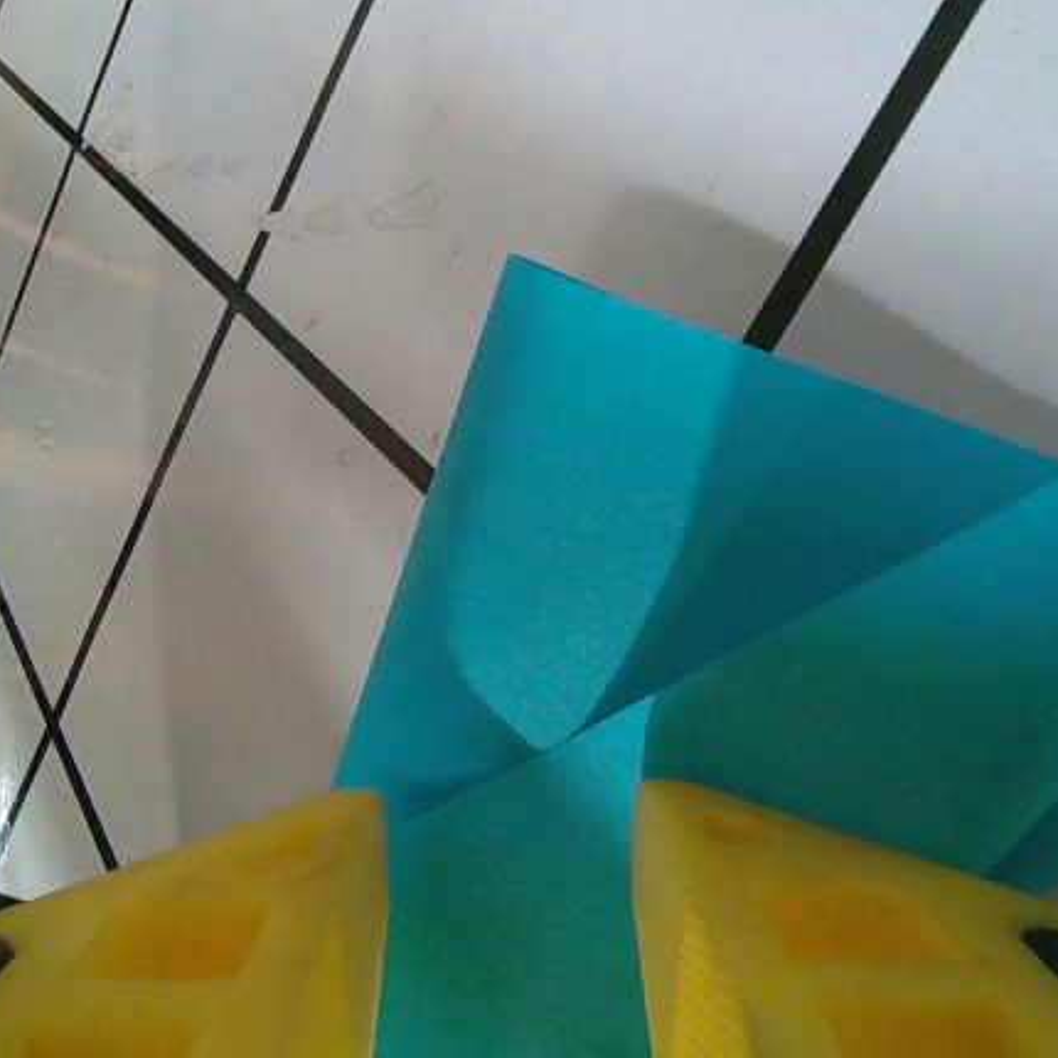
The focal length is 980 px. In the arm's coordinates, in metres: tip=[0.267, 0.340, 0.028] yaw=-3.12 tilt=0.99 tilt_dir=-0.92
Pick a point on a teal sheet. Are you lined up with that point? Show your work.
Teal sheet: at (759, 567)
Going straight down, the gripper lands at: (545, 832)
Error right in the picture ≈ 0.025 m
Error up in the picture ≈ 0.023 m
Picture right, in the arm's axes = (cos(yaw), sin(yaw)) = (cos(-3.12), sin(-3.12)) = (-1.000, -0.022)
Picture up, in the arm's axes = (-sin(yaw), cos(yaw)) = (0.022, -1.000)
Move = error right × picture right + error up × picture up = 0.025 × (-1.000, -0.022) + 0.023 × (0.022, -1.000) = (-0.024, -0.024) m
Goal = tip + move = (0.267, 0.340) + (-0.024, -0.024) = (0.243, 0.316) m
Distance to move = √((-0.024)² + (-0.024)²) = 0.034 m
Lined up (within 0.02 m)? 0.034 ≥ 0.02, so no
